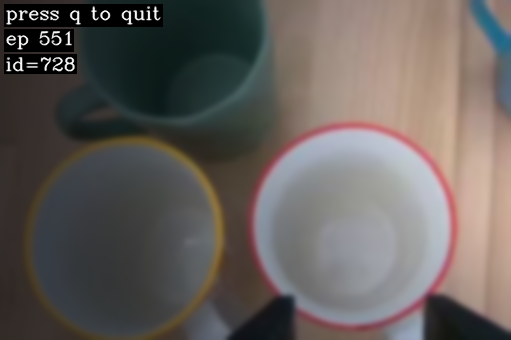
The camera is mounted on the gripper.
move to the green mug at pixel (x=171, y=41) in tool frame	Left: 0.10 m, then up: 0.05 m, then forward: 0.23 m.
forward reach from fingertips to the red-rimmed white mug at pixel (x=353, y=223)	0.20 m.
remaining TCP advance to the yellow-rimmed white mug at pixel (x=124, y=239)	0.16 m.
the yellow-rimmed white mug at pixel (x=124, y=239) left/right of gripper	Left.
